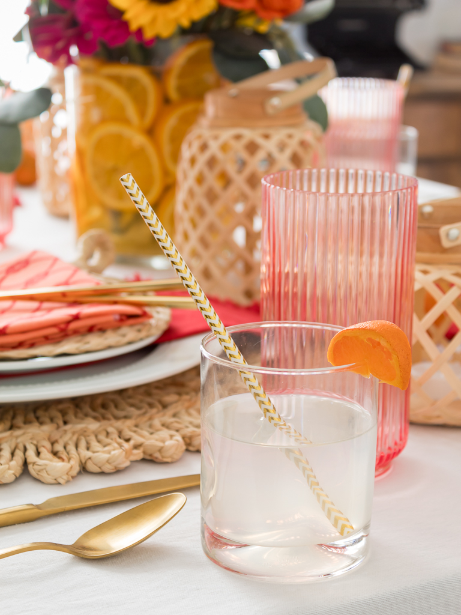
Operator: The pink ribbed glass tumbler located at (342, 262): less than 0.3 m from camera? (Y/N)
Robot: N
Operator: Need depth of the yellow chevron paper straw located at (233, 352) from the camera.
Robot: approx. 53.5 cm
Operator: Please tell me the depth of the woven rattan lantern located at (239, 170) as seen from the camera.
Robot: approx. 82.6 cm
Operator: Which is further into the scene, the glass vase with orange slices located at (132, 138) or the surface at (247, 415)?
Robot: the glass vase with orange slices located at (132, 138)
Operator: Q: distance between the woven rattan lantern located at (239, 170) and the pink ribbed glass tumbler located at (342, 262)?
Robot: approx. 24.8 cm
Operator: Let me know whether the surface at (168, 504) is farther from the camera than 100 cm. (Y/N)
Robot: N
